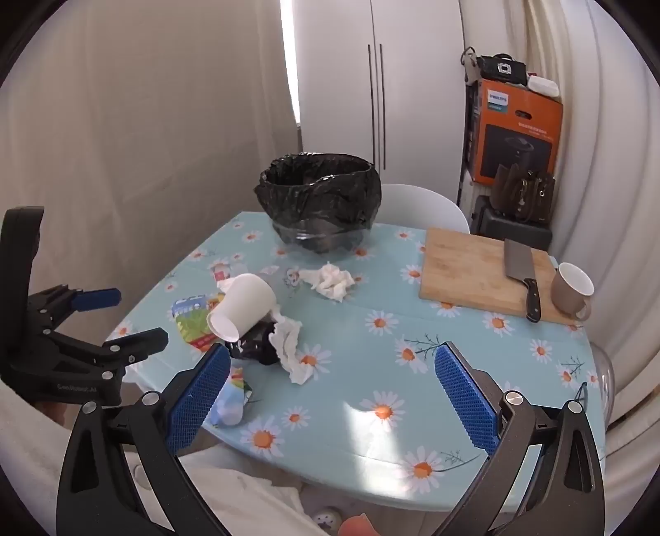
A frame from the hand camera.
Find the depth of pixel <202, 250>. Report lengths in cm. Reply in plain English.
Answer: Pixel <202, 250> has a depth from the camera of 64.1 centimetres.
Between pixel <342, 296> and pixel <399, 167>, what's closest to the camera? Reply in plain English.
Answer: Checking pixel <342, 296> against pixel <399, 167>, the one with less depth is pixel <342, 296>.
does pixel <497, 256> sit further than 30 centimetres away from the lens
Answer: Yep.
Say the depth of pixel <187, 411>. Report lengths in cm. Reply in plain English.
Answer: Pixel <187, 411> sits 7.1 centimetres from the camera.
